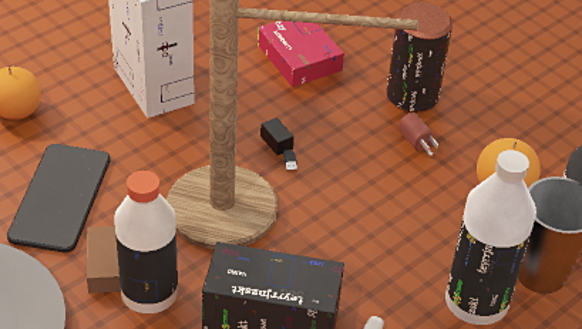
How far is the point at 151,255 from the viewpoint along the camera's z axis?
3.828ft

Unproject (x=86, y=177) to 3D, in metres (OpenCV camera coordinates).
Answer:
(-0.226, 0.015, 1.349)

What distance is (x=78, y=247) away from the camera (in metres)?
1.288

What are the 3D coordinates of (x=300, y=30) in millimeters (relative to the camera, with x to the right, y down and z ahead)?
(13, -168, 1520)

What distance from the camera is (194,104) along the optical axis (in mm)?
1455

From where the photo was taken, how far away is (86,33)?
1.538m

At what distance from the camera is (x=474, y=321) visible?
4.050 ft

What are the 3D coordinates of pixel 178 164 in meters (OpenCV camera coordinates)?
(-0.128, 0.000, 1.383)

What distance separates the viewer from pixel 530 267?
1.249 m

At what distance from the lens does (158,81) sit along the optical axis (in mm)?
1404

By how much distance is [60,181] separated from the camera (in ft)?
4.406

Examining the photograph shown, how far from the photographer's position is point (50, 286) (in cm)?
122.5
